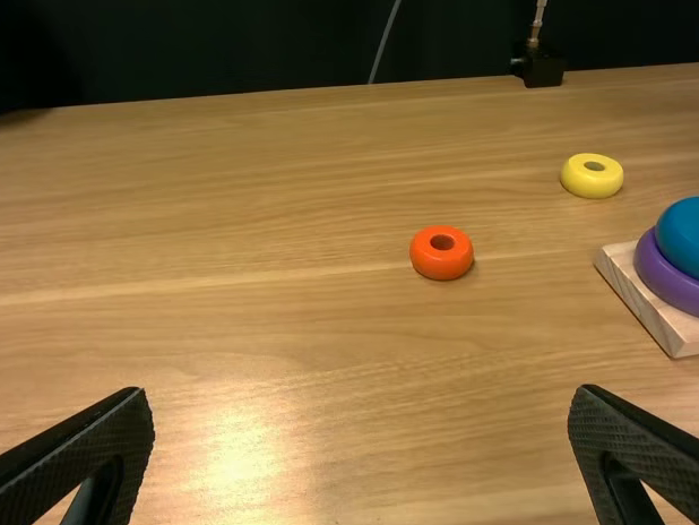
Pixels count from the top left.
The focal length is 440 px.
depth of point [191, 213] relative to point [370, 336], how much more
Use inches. The offset in depth of point [191, 213] relative to point [370, 336] is 4.2 inches.
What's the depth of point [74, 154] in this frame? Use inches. The depth of point [74, 154] is 18.4 inches.
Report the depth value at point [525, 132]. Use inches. In camera coordinates, point [525, 132] has a depth of 18.0 inches.
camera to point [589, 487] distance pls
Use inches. Point [589, 487] lies at roughly 2.9 inches from the camera.
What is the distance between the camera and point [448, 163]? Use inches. The z-distance from the camera to point [448, 163] is 16.4 inches.
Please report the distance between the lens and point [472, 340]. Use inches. The camera depth at point [472, 340] is 10.4 inches.
